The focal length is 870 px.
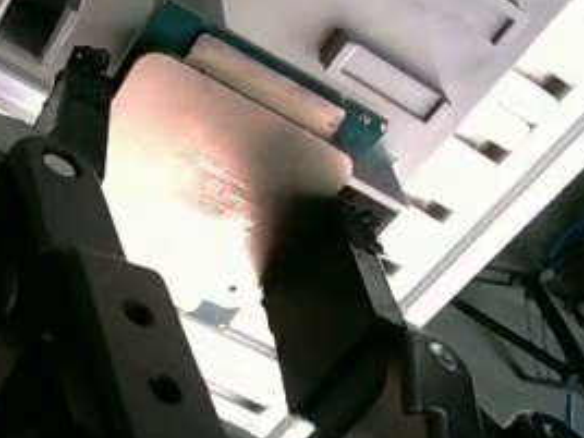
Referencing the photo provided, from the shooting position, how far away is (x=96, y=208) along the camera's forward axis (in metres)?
0.10

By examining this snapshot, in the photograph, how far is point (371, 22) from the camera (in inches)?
15.01

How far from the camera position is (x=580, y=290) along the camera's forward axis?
1.56 m

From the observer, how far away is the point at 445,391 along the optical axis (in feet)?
0.37

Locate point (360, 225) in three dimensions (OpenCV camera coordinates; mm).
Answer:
(11, 1, 150)

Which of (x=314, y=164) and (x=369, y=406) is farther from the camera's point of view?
(x=314, y=164)

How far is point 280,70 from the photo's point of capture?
14.2 cm

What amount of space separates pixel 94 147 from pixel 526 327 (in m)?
1.43

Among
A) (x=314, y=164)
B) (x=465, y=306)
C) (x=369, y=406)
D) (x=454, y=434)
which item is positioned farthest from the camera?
(x=465, y=306)

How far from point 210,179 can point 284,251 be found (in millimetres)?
19

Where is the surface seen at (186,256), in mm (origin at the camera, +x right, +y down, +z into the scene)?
(-19, 7, 154)

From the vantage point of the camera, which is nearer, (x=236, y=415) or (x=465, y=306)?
(x=236, y=415)

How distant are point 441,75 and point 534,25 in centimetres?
4.3

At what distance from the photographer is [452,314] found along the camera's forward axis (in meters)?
1.64

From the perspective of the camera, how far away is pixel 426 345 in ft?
0.41

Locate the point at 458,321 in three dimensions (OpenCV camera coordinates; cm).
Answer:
(29.7, 18.8, 164.8)

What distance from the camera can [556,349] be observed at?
55.29 inches

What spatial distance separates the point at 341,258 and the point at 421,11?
0.26 meters

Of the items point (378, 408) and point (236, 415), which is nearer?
point (378, 408)

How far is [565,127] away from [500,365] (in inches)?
53.50

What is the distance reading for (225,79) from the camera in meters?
0.14

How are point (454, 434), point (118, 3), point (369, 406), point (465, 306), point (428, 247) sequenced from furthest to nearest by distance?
point (465, 306) → point (428, 247) → point (118, 3) → point (369, 406) → point (454, 434)
